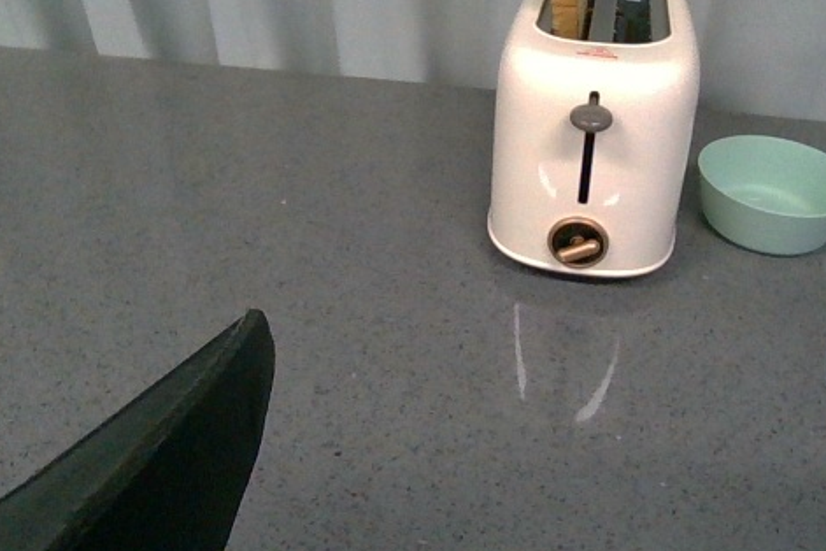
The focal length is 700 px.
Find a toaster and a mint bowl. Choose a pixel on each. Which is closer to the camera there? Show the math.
Toaster: pixel (595, 111), depth ≈ 39.2 cm
Mint bowl: pixel (777, 195), depth ≈ 59.2 cm
Comparison: 39.2 < 59.2
Closer: toaster
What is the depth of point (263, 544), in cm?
32.1
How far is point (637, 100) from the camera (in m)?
0.405
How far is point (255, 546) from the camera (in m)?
0.320
